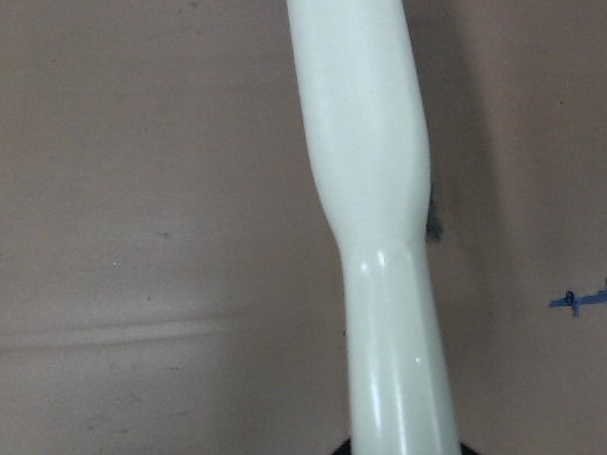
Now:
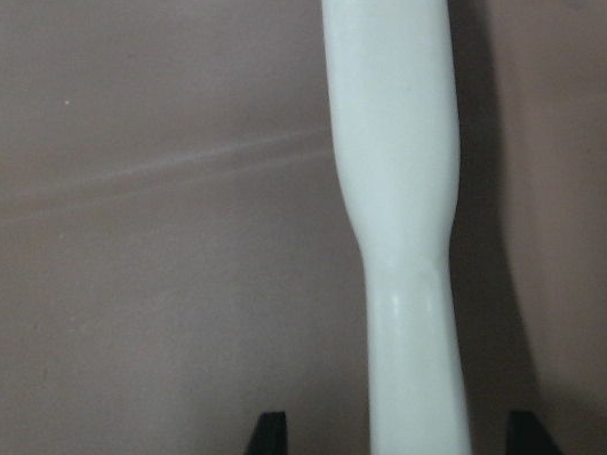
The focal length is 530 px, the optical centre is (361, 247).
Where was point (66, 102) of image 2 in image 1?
[112, 263]
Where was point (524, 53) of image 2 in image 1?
[434, 277]
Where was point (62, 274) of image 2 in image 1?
[109, 392]
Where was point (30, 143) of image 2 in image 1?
[82, 291]
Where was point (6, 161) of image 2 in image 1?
[62, 303]
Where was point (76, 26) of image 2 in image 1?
[119, 203]
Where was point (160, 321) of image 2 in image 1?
[183, 430]
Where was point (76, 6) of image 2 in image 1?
[119, 185]
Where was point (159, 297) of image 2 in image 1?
[183, 414]
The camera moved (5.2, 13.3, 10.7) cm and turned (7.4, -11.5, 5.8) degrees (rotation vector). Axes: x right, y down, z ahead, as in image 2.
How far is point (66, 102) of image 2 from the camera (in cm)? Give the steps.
Same point in image 1: (112, 263)
Lens distortion: small
With the camera's turn undone = (112, 263) rotated by (-7.4, 11.5, -5.8) degrees = (236, 347)
Shift in y = 347 - 102 = 245 px
Pixels from centre = 347 - 247 = 100 px
Depth = (focal length * move down - pixels from centre * move ahead) / shift = (530 * 13.3 - 100 * 10.7) / 245 = (7049 - 1070) / 245 = 5979 / 245 = 24.4 cm
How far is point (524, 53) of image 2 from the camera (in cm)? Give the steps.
Same point in image 1: (434, 277)
Lens distortion: small
With the camera's turn undone = (434, 277) rotated by (-7.4, 11.5, -5.8) degrees = (556, 336)
Shift in y = 336 - 53 = 283 px
Pixels from centre = 336 - 247 = 89 px
Depth = (focal length * move down - pixels from centre * move ahead) / shift = (530 * 13.3 - 89 * 10.7) / 283 = (7049 - 952.3) / 283 = 6096.7 / 283 = 21.5 cm
